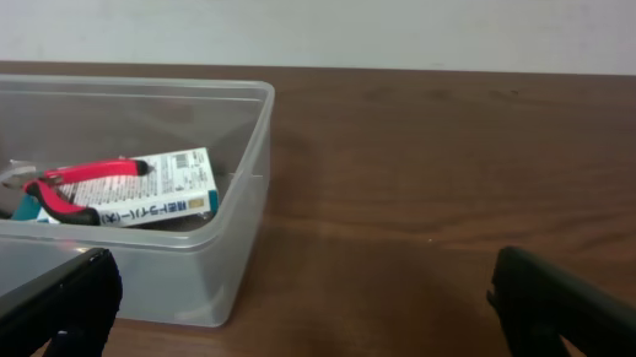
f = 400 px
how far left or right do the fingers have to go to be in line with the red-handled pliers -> left by 20.7 cm
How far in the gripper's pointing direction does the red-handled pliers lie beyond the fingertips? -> 19.4 cm
